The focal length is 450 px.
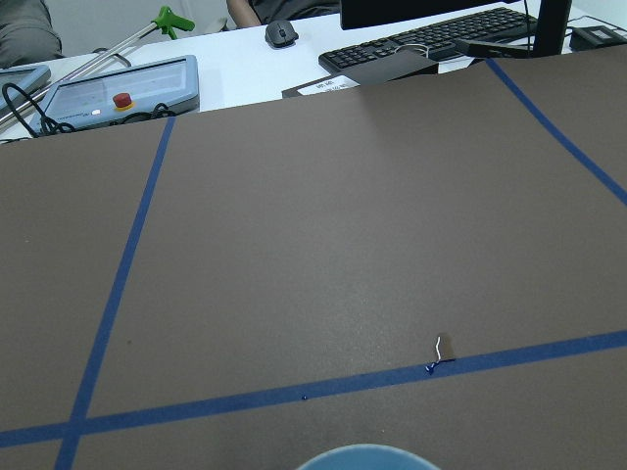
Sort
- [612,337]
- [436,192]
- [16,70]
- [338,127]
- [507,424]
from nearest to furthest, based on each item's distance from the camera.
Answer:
[507,424], [612,337], [436,192], [338,127], [16,70]

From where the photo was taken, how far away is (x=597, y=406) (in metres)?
0.236

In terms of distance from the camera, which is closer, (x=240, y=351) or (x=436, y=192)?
(x=240, y=351)

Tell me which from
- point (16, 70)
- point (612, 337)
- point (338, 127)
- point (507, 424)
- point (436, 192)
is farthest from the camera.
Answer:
point (16, 70)

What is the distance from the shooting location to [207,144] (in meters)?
0.497

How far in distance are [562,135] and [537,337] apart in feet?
0.801

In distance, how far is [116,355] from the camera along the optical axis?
11.66 inches

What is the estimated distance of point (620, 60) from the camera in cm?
53.5

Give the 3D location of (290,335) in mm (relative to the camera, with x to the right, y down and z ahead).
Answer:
(-15, 66, 292)

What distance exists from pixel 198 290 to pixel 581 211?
29.8 cm

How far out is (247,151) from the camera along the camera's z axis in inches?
18.73

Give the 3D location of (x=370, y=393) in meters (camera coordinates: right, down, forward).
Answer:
(0.032, 0.091, 0.256)

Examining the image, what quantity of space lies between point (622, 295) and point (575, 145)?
0.181 meters

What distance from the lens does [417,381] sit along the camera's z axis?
25.8cm

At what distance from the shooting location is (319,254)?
34.5 centimetres

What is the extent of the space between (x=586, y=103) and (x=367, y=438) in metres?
0.421

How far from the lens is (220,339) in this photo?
29.6 centimetres

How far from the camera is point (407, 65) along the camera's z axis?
68.8 centimetres

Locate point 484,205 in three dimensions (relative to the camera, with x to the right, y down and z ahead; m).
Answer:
(0.138, -0.023, 0.366)

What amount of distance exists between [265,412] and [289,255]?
126 mm

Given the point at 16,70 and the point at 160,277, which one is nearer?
the point at 160,277

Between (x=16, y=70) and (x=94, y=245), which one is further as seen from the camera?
(x=16, y=70)

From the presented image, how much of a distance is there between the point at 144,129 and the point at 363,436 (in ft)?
1.463
